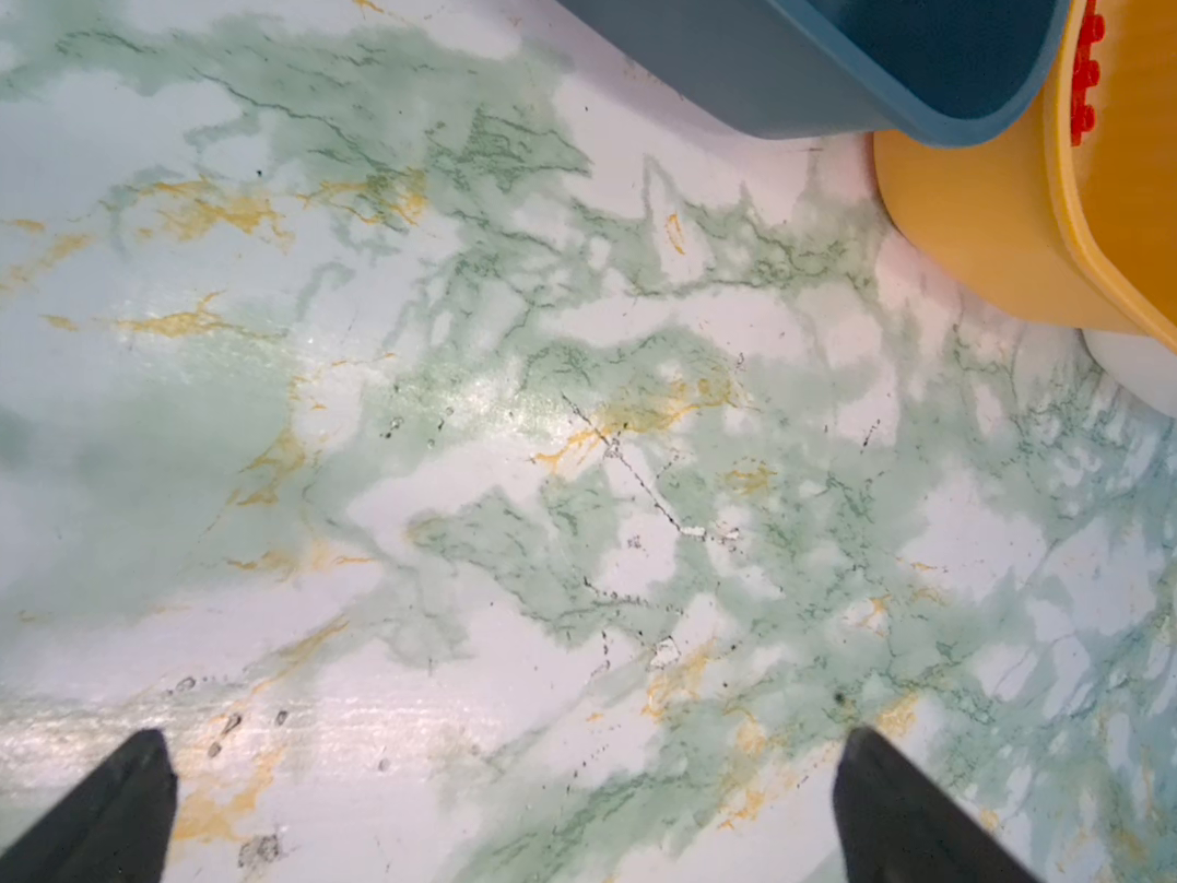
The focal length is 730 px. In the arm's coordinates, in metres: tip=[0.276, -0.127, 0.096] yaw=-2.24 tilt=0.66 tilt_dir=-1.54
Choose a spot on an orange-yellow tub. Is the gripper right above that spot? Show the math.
Orange-yellow tub: pixel (1165, 209)
Going straight down, the gripper lands at: (297, 566)
Offset right in the image ≈ 0.337 m
Offset up in the image ≈ 0.089 m
Image right, in the arm's axes = (cos(yaw), sin(yaw)) = (cos(-2.24), sin(-2.24)) = (-0.620, -0.784)
Image up, in the arm's axes = (-sin(yaw), cos(yaw)) = (0.784, -0.620)
Move = offset right × image right + offset up × image up = 0.337 × (-0.620, -0.784) + 0.089 × (0.784, -0.620) = (-0.139, -0.319) m
New position = tip + move = (0.276, -0.127) + (-0.139, -0.319) = (0.137, -0.446) m
Length of the move = √((-0.139)² + (-0.319)²) = 0.348 m
Lined up (within 0.02 m)? 0.348 ≥ 0.02, so no
